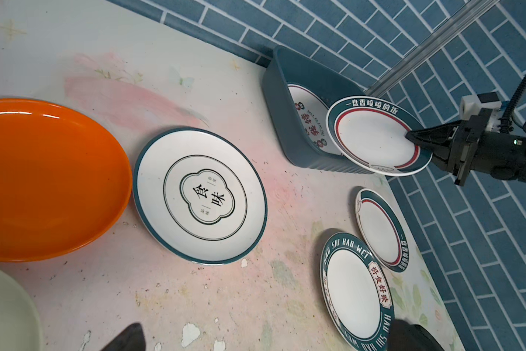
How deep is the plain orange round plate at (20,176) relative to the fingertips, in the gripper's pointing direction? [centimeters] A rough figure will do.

15 centimeters

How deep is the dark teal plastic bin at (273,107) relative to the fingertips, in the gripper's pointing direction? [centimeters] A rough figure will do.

44 centimeters

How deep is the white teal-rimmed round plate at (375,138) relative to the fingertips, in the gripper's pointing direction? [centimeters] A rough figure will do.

35 centimeters

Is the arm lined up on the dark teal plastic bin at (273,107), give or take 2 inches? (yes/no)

Yes

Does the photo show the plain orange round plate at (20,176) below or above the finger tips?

Above

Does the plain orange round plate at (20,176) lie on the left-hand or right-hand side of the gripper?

Left

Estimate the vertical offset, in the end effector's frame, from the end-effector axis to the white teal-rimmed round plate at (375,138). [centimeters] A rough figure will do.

Down 3 centimeters

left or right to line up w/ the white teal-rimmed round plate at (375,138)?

Right

